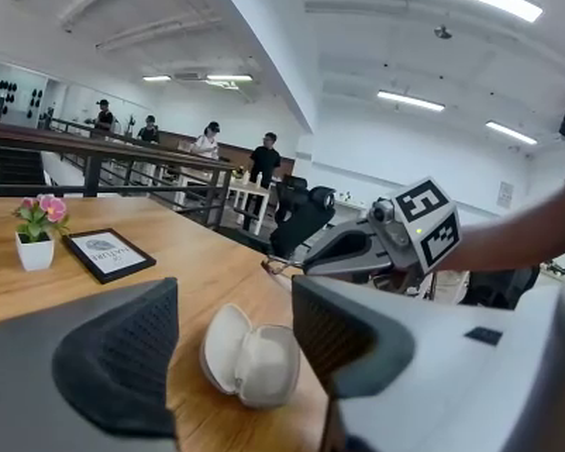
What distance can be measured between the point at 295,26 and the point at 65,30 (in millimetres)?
5331

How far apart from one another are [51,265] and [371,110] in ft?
17.923

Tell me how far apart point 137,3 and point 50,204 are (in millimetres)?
4414

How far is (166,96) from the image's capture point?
14.649 ft

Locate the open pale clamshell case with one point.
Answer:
[251, 356]

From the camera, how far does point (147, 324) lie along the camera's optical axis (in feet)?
0.232

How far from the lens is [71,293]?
267mm

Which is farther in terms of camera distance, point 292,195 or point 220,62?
point 220,62

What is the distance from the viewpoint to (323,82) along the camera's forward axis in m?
3.988

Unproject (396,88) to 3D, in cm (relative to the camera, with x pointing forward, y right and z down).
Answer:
(365.4, 246.9, -262.2)

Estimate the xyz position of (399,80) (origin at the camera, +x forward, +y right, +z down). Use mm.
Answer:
(3413, 2420, -2619)

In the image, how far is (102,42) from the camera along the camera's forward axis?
2.704 metres

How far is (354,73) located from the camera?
3546mm

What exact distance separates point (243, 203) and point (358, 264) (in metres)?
3.295

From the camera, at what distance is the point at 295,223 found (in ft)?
5.604

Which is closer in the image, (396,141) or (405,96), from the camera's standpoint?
(405,96)

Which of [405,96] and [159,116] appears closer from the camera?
[405,96]

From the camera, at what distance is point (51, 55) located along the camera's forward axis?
77.34 inches
